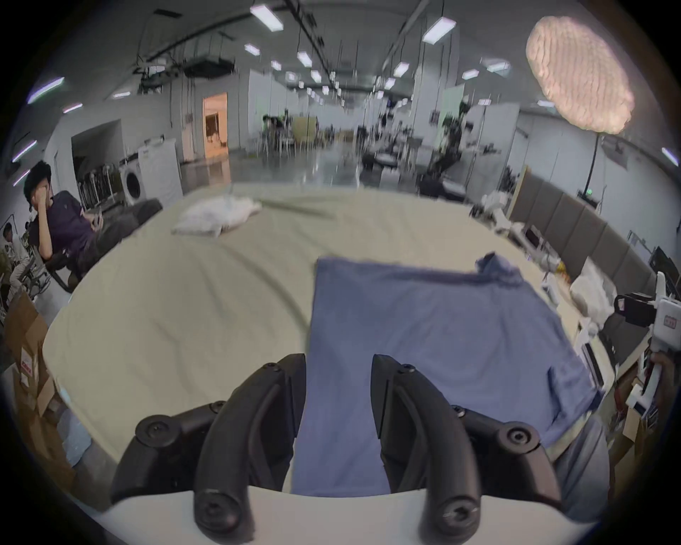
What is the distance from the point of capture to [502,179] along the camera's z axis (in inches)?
76.73

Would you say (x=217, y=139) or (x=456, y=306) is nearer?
(x=456, y=306)

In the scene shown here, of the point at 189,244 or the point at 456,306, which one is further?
the point at 189,244

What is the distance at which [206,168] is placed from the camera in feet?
12.51

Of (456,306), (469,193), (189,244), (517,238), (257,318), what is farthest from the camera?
(469,193)

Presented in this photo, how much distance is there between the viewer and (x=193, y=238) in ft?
1.63

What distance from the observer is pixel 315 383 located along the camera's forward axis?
0.815 feet

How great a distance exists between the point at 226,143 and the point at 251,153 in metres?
1.47

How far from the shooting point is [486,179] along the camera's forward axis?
230.3cm

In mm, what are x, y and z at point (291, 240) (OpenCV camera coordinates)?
(-130, -87, 515)

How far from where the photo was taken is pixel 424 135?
430.7 cm

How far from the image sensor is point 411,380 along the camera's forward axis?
0.255 feet

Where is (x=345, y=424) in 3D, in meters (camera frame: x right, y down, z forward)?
(0.006, 0.192, 0.207)

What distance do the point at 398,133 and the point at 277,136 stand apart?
3.41 meters

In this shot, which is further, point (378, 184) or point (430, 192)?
point (378, 184)

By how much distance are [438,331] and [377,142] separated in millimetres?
3981

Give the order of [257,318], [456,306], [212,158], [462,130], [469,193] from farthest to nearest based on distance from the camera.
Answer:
[212,158] > [469,193] > [462,130] > [456,306] > [257,318]

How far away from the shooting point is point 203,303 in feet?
1.07

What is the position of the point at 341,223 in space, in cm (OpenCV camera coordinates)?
(0.0, -15.4, 61.4)

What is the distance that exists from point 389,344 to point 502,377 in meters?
0.23

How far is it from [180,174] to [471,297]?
2936mm

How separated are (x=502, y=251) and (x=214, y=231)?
1.01m

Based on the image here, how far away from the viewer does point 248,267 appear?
1.372ft
